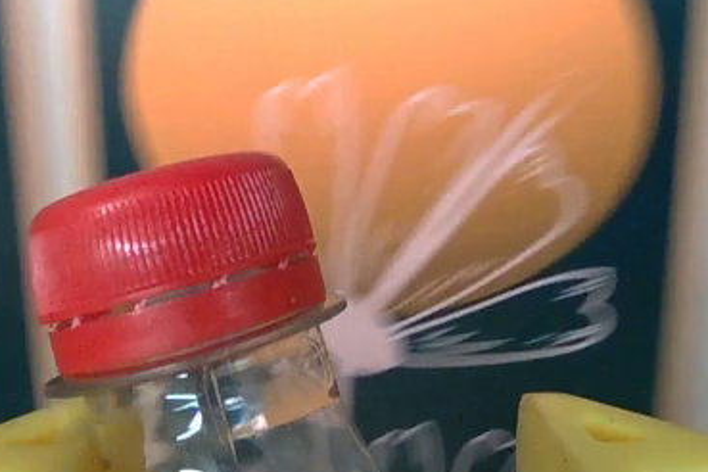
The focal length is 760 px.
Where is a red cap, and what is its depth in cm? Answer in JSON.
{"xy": [185, 263], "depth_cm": 8.0}
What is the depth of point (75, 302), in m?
0.081
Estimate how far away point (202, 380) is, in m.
0.081
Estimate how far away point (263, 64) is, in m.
0.390
